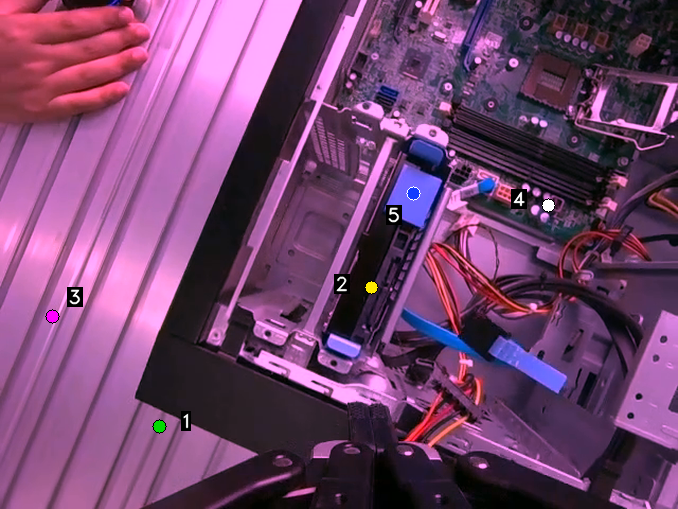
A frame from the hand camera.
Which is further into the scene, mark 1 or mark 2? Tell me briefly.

Between mark 1 and mark 2, the object deeper in the scene is mark 1.

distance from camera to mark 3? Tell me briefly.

Relative to the camera, mark 3 sits at a depth of 378 millimetres.

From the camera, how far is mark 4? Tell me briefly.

From the viewpoint of this photo, mark 4 is 343 millimetres away.

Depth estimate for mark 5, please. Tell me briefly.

Mark 5 lies at roughly 212 millimetres from the camera.

